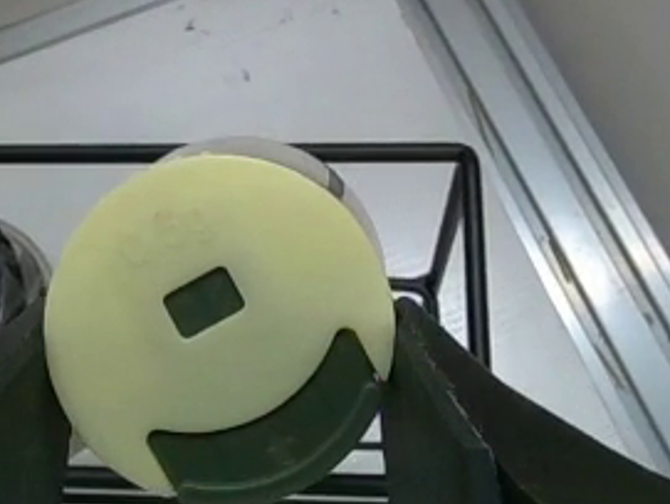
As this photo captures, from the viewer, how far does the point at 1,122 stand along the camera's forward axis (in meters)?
0.521

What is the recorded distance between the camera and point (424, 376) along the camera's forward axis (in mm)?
110

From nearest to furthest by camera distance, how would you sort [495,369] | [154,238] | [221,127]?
[154,238] < [495,369] < [221,127]

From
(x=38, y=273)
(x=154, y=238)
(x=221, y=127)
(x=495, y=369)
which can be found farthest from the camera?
(x=221, y=127)

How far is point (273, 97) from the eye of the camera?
20.59 inches

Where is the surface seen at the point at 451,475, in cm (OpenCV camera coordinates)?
(1.0, 2.0, 8.8)

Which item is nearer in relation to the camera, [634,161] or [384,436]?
[384,436]

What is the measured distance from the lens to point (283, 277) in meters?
0.125

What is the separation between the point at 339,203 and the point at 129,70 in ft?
1.409

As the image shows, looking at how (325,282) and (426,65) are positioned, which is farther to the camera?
(426,65)

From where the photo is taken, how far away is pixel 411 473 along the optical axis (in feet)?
0.359

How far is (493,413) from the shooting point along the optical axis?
100 millimetres

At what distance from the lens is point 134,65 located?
531mm

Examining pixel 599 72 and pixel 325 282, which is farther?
pixel 599 72

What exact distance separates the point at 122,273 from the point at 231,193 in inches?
0.67

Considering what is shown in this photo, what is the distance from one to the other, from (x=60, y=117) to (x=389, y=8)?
0.627 ft

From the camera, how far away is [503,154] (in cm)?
53.4

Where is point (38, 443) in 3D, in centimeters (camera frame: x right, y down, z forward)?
(-3.6, 2.3, 11.7)

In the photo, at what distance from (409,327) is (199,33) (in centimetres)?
43.7

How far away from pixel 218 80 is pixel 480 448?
457 mm

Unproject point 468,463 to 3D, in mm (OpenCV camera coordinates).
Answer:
(11, 18, 86)

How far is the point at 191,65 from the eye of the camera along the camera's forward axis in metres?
0.530

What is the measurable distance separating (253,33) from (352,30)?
55 mm
